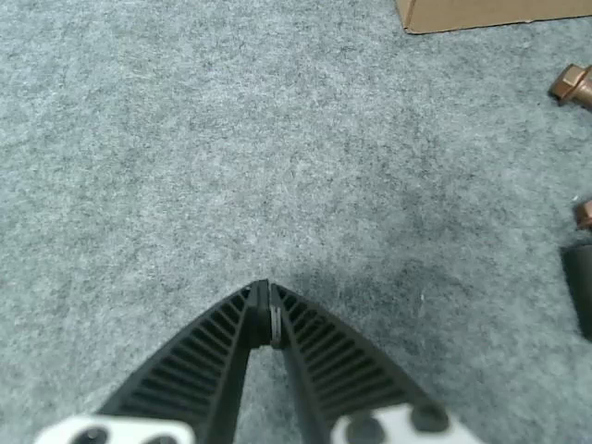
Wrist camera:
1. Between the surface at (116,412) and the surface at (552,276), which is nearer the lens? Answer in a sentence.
The surface at (116,412) is closest.
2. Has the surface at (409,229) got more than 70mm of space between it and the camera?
yes
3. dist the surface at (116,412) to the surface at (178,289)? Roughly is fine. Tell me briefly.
Somewhere around 93mm.
